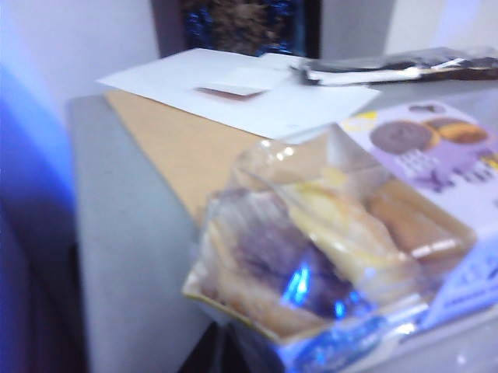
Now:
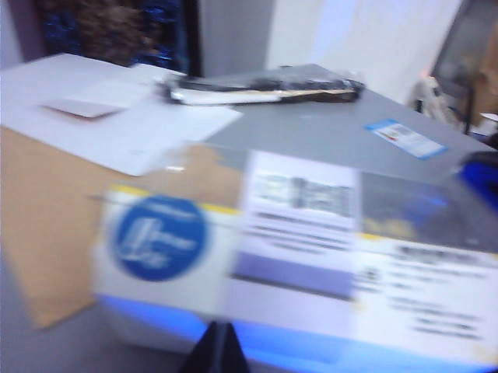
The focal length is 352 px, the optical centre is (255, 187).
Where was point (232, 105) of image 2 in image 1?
[368, 84]
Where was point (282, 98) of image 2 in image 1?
[422, 75]
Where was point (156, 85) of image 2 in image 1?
[290, 69]
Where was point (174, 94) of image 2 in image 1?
[312, 75]
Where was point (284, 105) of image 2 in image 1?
[422, 83]
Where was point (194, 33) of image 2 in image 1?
[313, 24]
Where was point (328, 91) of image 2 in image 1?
[473, 67]
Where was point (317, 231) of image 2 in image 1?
out of view
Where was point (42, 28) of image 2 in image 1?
[183, 26]
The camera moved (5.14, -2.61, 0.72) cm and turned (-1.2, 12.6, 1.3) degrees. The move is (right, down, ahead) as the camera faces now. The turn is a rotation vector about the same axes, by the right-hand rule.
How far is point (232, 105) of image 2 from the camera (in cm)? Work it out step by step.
Same point in image 1: (368, 84)
Lens distortion: small
Corrected for the turn = (368, 84) rotated by (1.2, -12.6, -1.3) degrees = (285, 79)
Shift in x = 285 - 232 = 53 px
Pixels from centre = 285 - 255 = 30 px
Depth = (focal length × move right - pixels from centre × move ahead) / shift = (352 × 5.14 - 30 × 0.72) / 53 = (1809.28 - 21.6) / 53 = 1787.68 / 53 = 33.7 cm
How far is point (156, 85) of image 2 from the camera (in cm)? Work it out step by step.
Same point in image 1: (290, 69)
Lens distortion: small
Corrected for the turn = (290, 69) rotated by (1.2, -12.6, -1.3) degrees = (209, 60)
Shift in x = 209 - 156 = 53 px
Pixels from centre = 209 - 255 = -46 px
Depth = (focal length × move right - pixels from centre × move ahead) / shift = (352 × 5.14 - (-46) × 0.72) / 53 = (1809.28 - (-33.12)) / 53 = 1842.4 / 53 = 34.8 cm
